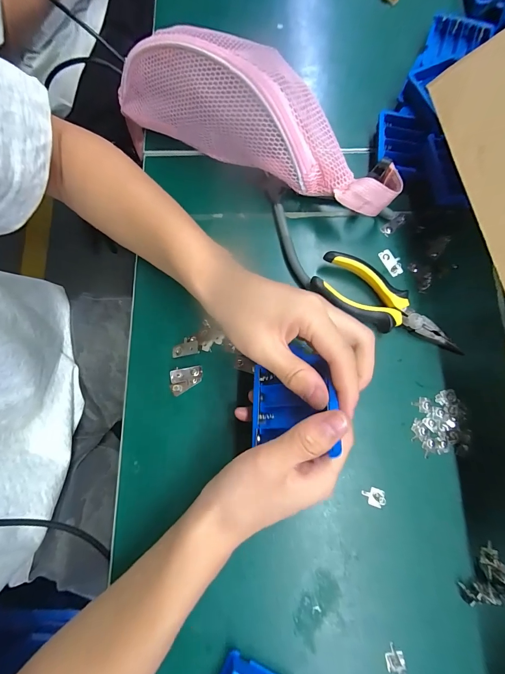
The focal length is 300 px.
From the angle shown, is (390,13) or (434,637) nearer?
(434,637)

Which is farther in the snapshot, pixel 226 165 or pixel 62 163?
pixel 226 165

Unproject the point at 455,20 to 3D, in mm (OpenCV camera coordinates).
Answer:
(234, -366, 352)

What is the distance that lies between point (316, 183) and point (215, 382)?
0.21 metres

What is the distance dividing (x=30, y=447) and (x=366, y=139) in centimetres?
51.5

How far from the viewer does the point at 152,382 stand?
11.55 inches

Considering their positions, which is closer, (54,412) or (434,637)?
(434,637)

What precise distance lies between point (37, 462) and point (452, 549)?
0.41 m

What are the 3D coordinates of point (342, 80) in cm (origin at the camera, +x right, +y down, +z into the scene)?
(10.9, -31.1, 36.9)

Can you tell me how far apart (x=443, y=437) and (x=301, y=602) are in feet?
0.61

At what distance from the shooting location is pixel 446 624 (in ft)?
0.83

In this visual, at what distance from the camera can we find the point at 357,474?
275 mm

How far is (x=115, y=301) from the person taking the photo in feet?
1.40

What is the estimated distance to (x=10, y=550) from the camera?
273mm

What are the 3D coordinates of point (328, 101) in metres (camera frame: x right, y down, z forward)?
(0.092, -0.285, 0.368)

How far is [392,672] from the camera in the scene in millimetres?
242

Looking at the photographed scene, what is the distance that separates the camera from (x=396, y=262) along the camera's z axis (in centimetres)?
31.2

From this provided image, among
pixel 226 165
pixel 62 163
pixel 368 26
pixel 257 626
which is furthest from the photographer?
pixel 368 26

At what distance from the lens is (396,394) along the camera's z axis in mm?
289

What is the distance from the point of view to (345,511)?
0.874 ft

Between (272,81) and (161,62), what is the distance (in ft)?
0.38

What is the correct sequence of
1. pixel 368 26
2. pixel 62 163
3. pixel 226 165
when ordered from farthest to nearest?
pixel 368 26 > pixel 226 165 > pixel 62 163

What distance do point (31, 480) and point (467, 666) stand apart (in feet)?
1.40
